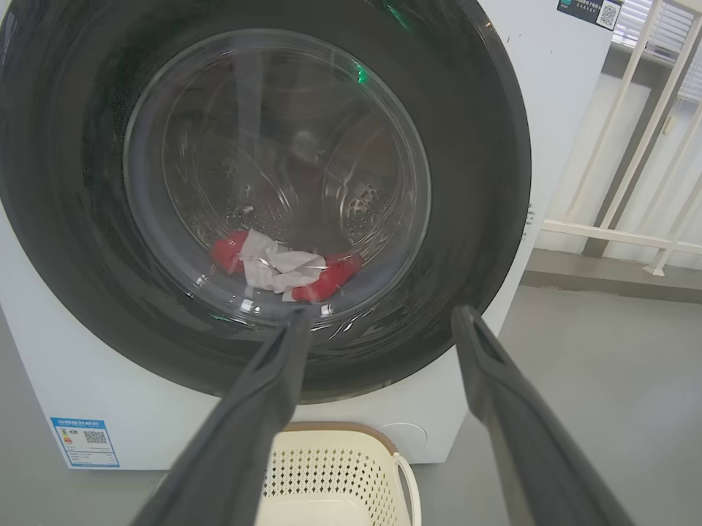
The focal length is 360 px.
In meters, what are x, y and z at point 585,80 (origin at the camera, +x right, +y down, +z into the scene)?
(0.228, -0.179, 0.314)

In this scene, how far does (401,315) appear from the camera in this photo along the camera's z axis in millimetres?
396

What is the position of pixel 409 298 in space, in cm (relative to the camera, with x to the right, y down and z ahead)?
(6.5, 4.0, 39.2)

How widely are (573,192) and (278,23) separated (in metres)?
1.377

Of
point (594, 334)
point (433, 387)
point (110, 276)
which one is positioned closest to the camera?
point (110, 276)

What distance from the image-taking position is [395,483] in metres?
0.469

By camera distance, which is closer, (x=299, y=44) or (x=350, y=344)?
(x=299, y=44)

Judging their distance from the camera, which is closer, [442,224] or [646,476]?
[442,224]

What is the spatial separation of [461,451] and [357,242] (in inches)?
17.95

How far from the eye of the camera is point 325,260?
48.7cm

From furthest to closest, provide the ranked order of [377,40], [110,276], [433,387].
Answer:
[433,387]
[110,276]
[377,40]

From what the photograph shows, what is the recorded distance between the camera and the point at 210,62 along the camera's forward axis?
1.029 ft

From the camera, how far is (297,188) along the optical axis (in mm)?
436

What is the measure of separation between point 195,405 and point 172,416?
0.123 ft

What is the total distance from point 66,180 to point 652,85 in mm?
1628

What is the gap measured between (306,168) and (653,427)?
920mm

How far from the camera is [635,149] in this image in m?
1.199

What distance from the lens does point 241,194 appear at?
44.2cm

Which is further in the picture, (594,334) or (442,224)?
(594,334)

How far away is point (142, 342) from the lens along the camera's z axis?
393 millimetres

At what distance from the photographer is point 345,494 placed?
21.52 inches

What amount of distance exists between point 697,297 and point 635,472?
97.6 cm

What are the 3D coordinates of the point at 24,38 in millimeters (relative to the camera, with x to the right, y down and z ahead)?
(-233, -160, 259)
